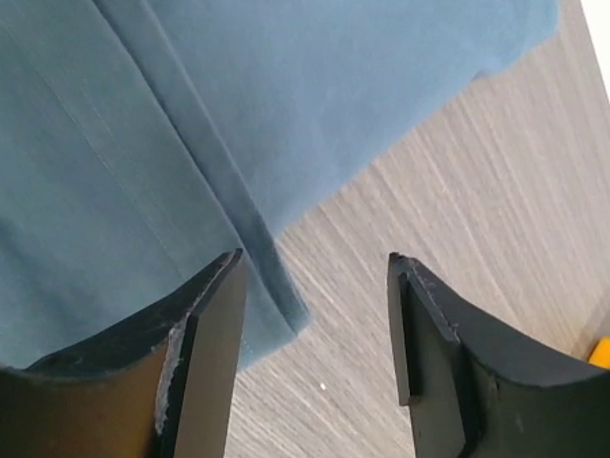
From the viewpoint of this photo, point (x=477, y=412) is 7.0 cm away.
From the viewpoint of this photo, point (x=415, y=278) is 11.7 cm away.
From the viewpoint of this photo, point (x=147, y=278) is 19.6 cm away.
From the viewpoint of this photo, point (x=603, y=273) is 45.5 cm away.
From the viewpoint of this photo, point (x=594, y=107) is 39.9 cm away.
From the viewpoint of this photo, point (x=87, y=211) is 18.6 cm away.
